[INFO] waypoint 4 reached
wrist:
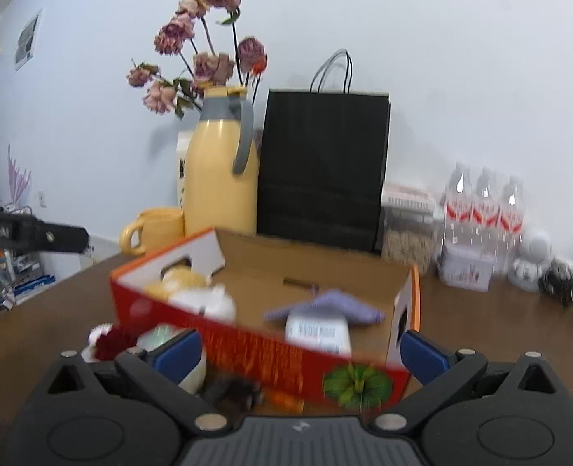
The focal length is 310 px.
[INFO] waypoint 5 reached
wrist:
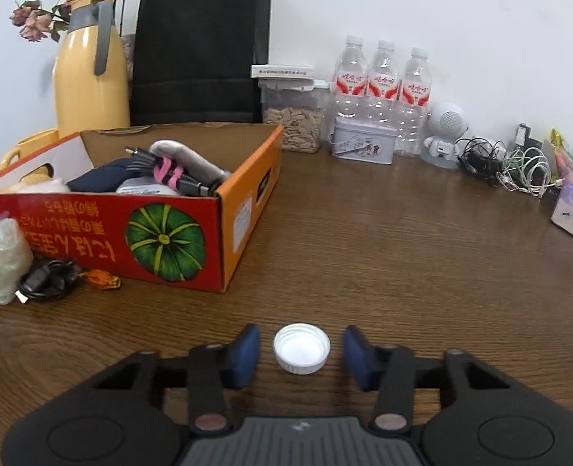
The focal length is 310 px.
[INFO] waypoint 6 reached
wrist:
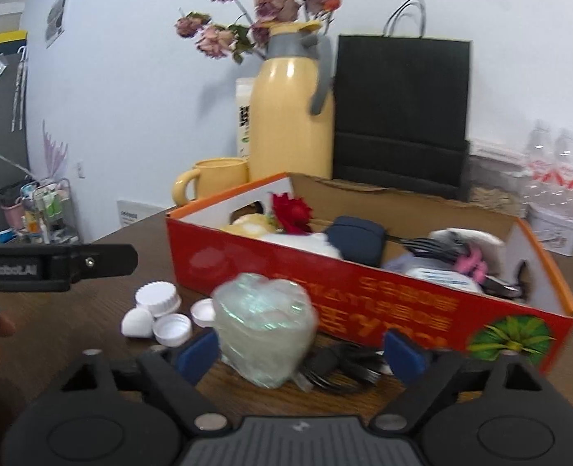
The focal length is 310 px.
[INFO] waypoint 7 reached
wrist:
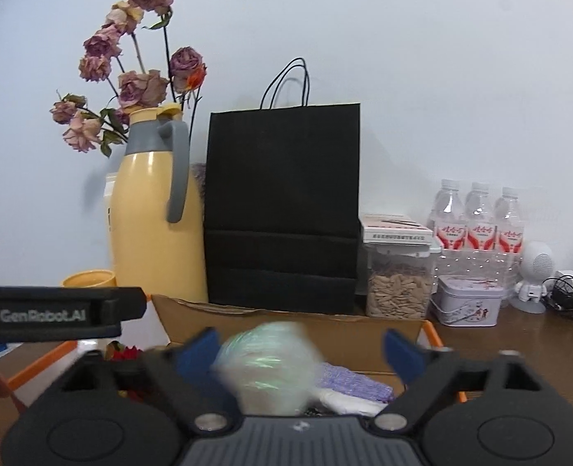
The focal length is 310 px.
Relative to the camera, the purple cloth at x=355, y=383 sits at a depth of 273 mm.
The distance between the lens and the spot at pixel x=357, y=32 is 496 mm.
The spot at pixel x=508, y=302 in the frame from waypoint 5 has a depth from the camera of 201 mm.
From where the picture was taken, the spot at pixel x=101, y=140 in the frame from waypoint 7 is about 452 mm away.
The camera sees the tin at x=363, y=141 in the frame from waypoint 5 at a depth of 480 mm.
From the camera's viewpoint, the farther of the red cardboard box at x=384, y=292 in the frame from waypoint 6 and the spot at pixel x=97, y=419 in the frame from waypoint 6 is the red cardboard box at x=384, y=292 in the frame from waypoint 6.
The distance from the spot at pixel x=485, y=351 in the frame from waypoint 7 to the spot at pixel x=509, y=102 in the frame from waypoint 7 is 473 mm.
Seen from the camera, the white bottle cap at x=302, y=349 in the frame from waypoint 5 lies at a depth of 144 mm.
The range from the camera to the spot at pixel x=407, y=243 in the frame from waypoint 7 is 389 mm.
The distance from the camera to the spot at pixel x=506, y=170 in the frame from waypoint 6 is 388 mm.
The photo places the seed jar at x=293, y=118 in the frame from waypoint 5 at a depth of 484 mm.
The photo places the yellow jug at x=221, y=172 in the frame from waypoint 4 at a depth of 503 mm.
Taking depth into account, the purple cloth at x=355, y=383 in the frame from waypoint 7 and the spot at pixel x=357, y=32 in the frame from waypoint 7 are 592 mm apart.
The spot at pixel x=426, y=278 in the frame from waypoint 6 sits 211 mm from the camera.
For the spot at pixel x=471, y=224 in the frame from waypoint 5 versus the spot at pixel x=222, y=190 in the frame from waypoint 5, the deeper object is the spot at pixel x=471, y=224 in the frame from waypoint 5.
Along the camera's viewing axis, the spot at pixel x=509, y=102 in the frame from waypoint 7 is 448 mm out.
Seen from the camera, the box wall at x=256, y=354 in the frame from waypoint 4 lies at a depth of 247 mm.
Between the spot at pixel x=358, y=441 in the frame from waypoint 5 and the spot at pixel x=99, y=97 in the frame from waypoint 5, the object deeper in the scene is the spot at pixel x=99, y=97 in the frame from waypoint 5.
